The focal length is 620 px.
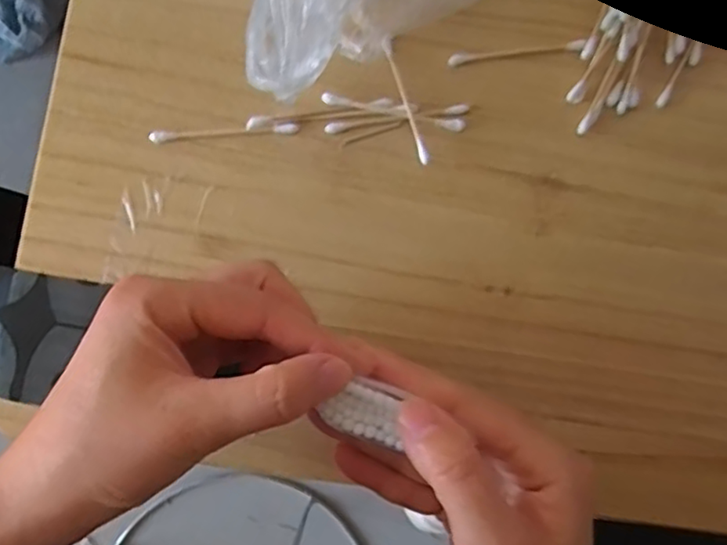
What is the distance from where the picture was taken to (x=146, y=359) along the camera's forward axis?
8.14 inches

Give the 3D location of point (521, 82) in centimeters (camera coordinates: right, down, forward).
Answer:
(8.0, -9.7, 31.8)

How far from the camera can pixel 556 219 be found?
12.21 inches

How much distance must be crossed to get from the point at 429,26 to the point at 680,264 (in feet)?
0.567

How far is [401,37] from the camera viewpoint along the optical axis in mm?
317

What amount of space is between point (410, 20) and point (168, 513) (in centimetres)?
69.7

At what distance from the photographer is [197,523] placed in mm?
790

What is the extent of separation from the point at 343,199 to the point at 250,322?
108 mm

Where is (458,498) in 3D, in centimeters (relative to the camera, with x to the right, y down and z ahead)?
(3.0, 7.2, 20.0)

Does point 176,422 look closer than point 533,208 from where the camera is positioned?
Yes

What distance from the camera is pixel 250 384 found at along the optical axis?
204 mm

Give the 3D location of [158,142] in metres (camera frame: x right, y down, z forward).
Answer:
(-0.101, -0.064, 0.309)

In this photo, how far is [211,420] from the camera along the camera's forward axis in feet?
0.652

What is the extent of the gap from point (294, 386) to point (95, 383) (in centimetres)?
6.4

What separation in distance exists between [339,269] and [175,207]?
87 millimetres

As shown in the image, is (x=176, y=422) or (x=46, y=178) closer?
(x=176, y=422)

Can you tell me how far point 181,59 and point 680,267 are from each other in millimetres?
270

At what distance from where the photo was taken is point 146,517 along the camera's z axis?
786mm

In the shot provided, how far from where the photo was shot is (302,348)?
0.733 feet

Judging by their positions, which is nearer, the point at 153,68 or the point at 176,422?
the point at 176,422

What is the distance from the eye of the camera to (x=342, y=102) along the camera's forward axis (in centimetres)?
31.2
